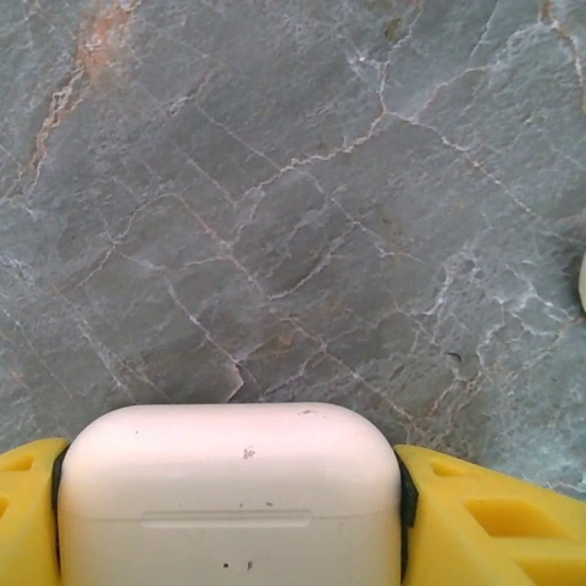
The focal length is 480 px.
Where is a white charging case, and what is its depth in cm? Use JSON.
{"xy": [182, 495], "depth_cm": 7.4}
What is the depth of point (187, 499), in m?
0.07
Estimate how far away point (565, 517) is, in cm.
6.6
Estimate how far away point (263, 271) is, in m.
0.10
